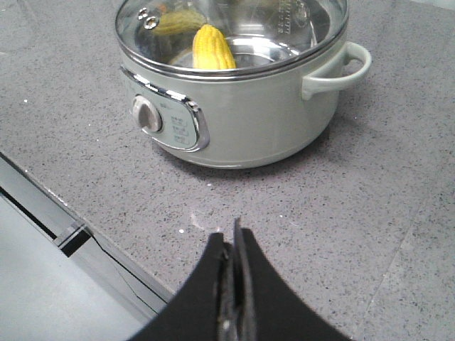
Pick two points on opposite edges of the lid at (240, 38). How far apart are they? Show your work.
Physical size ≈ 20.6 cm
Edges: (119, 38), (335, 38)
Apparent size = 335 - 119 = 216 px
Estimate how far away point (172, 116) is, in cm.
32.6
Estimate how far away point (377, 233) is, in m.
0.335
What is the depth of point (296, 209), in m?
0.360
